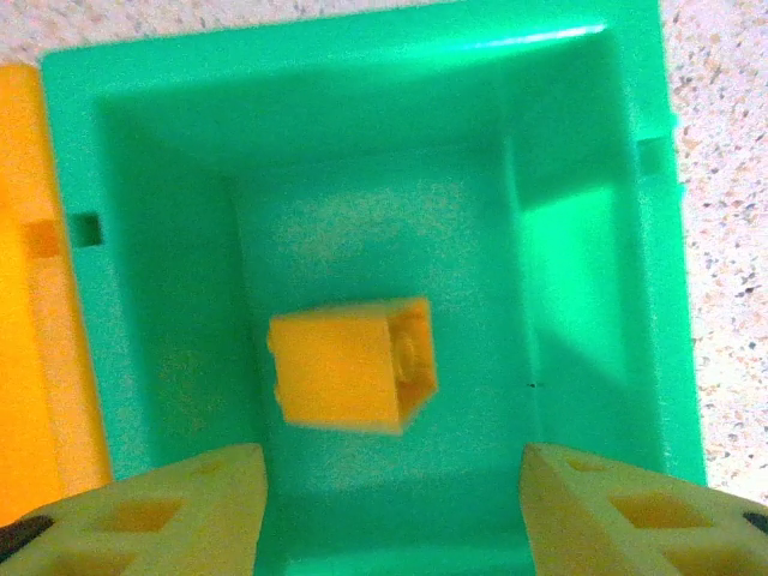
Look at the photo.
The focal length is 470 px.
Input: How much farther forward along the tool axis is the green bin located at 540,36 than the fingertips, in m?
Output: 0.033 meters
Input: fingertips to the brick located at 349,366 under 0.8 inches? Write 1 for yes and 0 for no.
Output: 0
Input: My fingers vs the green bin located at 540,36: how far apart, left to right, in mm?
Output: 28 millimeters right
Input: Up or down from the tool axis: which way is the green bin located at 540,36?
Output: up
